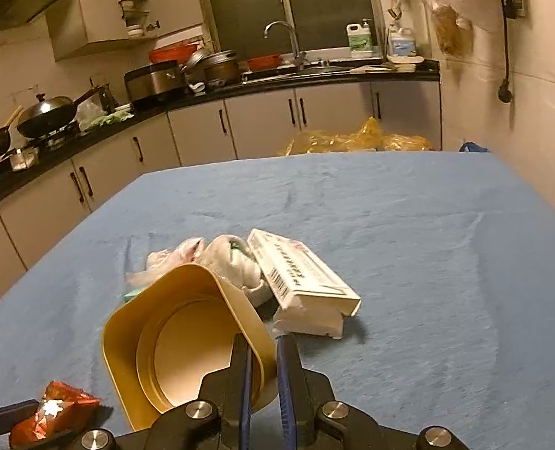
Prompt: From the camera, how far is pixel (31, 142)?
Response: 124.2 cm.

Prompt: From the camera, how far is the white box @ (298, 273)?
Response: 22.7 cm.

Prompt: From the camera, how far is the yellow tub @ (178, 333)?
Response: 13.9 cm.

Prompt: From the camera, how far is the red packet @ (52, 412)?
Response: 14.7 cm.

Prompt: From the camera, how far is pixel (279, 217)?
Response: 39.2 cm.

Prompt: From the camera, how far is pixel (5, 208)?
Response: 80.3 cm.

